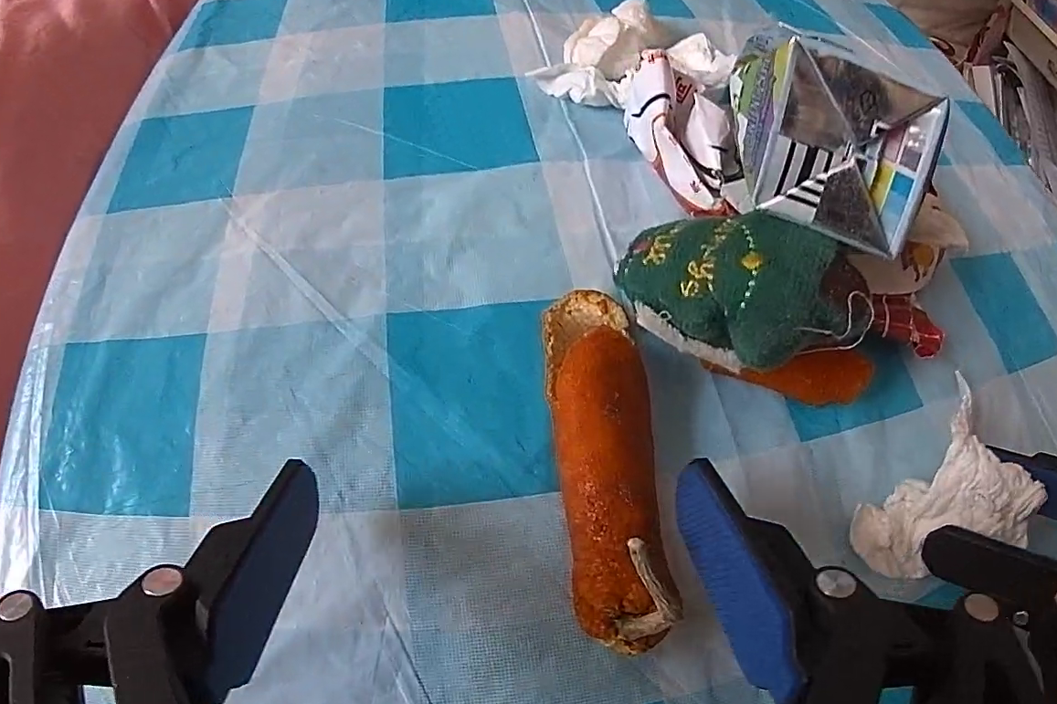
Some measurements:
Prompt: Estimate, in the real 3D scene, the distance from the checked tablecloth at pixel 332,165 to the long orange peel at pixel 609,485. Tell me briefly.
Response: roughly 14.3 centimetres

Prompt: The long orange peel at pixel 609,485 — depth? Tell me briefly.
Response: 11.8 centimetres or so.

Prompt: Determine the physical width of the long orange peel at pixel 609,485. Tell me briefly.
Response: The long orange peel at pixel 609,485: about 2.3 centimetres.

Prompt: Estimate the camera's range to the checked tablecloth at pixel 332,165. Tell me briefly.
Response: Its depth is about 19.0 centimetres.

